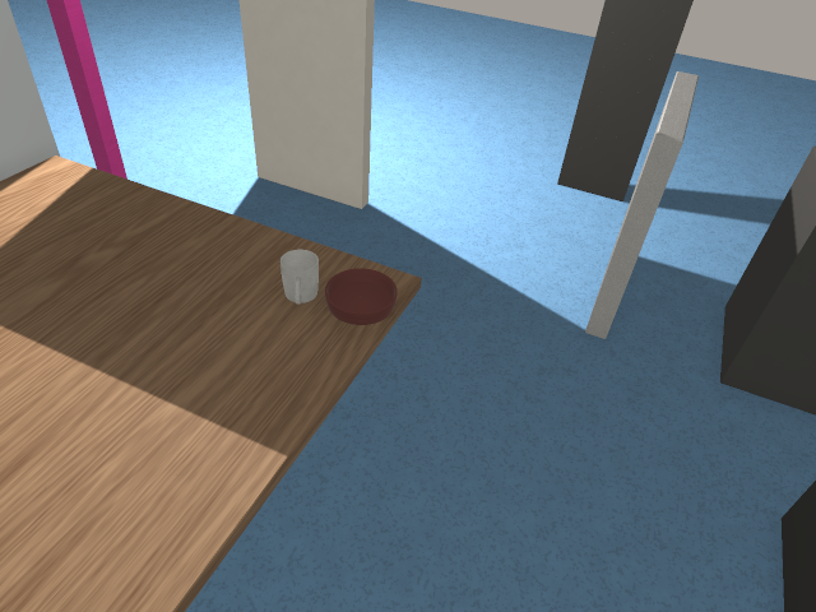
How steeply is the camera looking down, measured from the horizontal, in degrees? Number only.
41
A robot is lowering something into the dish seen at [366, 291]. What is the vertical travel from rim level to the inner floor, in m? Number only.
0.028
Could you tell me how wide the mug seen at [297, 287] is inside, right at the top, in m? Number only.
0.067
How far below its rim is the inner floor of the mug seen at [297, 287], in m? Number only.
0.074
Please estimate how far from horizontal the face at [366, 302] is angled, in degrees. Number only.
0
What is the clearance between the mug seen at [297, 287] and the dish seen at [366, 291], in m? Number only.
0.017
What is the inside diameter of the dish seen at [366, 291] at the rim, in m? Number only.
0.134
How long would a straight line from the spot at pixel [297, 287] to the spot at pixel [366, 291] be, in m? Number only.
0.159
